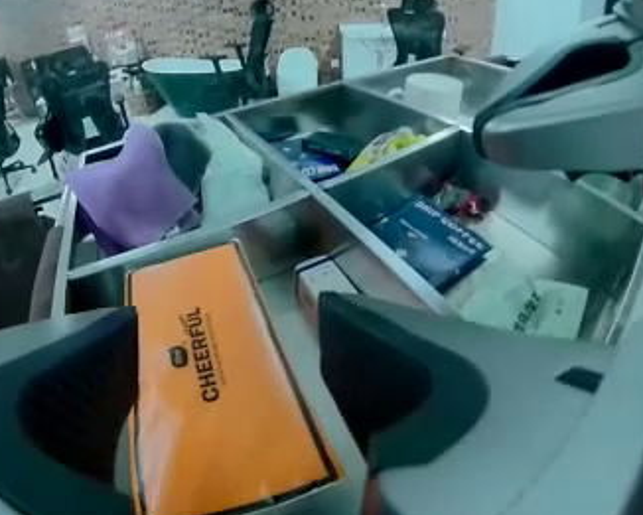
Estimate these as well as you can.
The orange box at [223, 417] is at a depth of 13.8 centimeters.
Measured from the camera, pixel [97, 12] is 206.6 centimeters away.
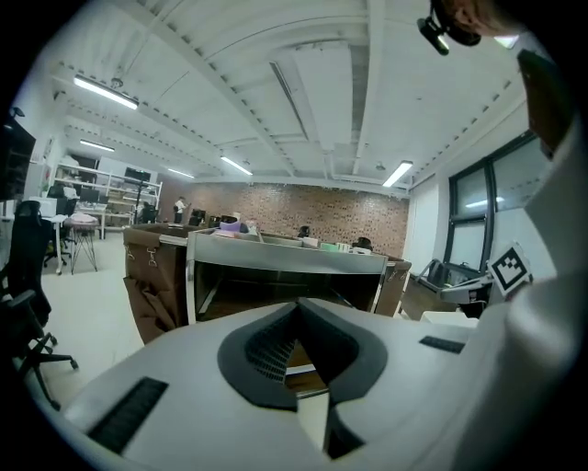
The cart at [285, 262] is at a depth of 42.6 centimeters.
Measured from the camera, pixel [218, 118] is 192.0 centimeters away.
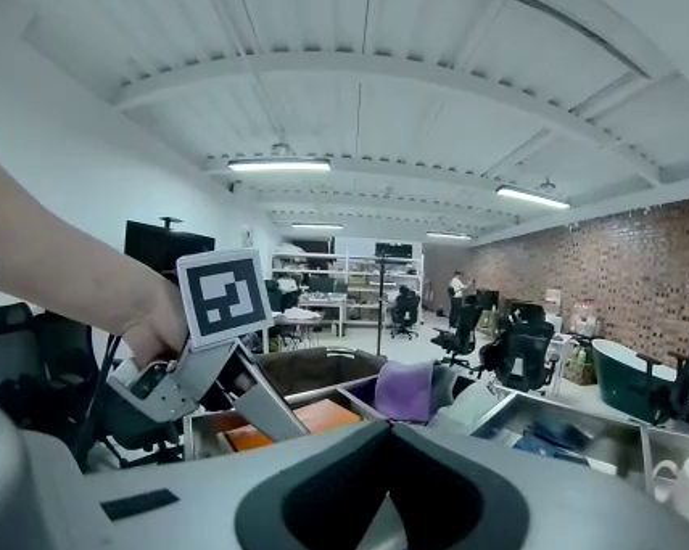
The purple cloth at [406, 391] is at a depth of 35.4 centimeters.
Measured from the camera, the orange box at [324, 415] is 29.2 centimeters away.
